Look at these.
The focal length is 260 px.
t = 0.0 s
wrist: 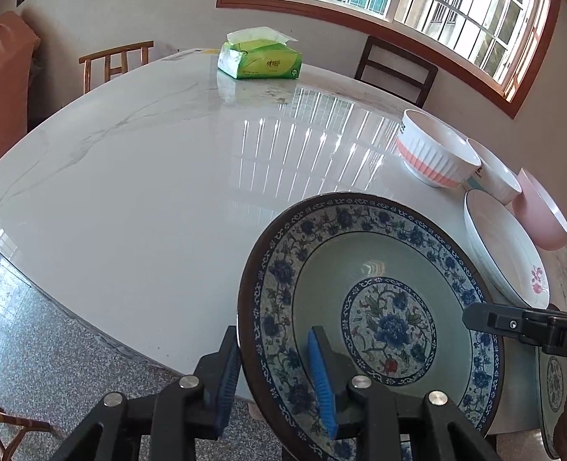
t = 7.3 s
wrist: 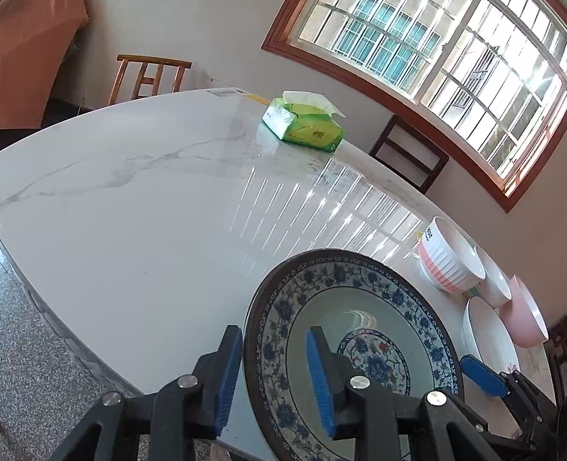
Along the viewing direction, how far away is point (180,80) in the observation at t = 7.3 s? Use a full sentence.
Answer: Along the camera's viewing axis, point (180,80) in the observation at t = 7.3 s is 42.8 in out.
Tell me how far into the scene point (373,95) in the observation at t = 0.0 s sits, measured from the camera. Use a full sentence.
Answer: The camera sees point (373,95) in the observation at t = 0.0 s at a depth of 20.0 in.
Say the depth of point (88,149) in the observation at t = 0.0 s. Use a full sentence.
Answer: The depth at point (88,149) in the observation at t = 0.0 s is 8.4 in.
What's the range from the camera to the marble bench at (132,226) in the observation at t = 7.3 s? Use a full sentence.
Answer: The marble bench at (132,226) in the observation at t = 7.3 s lies at roughly 7.0 in from the camera.
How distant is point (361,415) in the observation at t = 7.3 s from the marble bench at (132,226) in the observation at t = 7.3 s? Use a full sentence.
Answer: A string stretched from the marble bench at (132,226) in the observation at t = 7.3 s to point (361,415) in the observation at t = 7.3 s would measure 7.7 in.
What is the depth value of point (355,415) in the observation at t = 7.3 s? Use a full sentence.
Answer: Point (355,415) in the observation at t = 7.3 s is at a depth of 2.5 in.
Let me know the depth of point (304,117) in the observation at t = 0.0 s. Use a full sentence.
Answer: In camera coordinates, point (304,117) in the observation at t = 0.0 s has a depth of 12.6 in.
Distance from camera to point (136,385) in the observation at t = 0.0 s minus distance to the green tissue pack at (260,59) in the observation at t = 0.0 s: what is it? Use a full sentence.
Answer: Taking the green tissue pack at (260,59) in the observation at t = 0.0 s as the reference, point (136,385) in the observation at t = 0.0 s is farther away by 8.7 in.
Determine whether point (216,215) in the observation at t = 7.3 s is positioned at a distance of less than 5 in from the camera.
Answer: No
